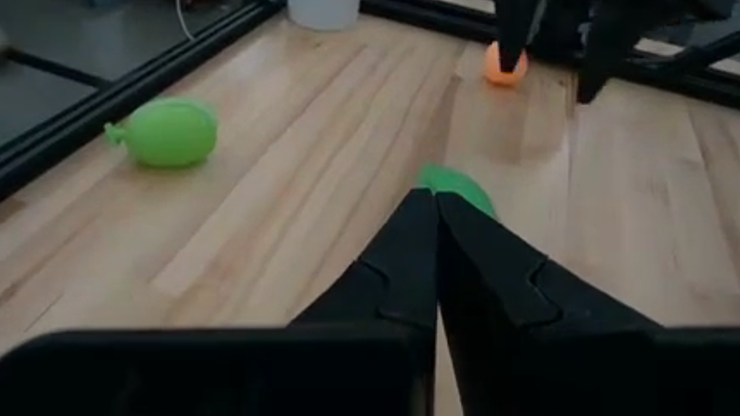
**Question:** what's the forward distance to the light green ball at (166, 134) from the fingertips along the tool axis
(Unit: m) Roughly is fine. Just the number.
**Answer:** 0.30

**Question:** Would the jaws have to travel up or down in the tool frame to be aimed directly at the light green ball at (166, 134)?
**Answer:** down

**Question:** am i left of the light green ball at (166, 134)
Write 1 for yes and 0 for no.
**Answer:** 0

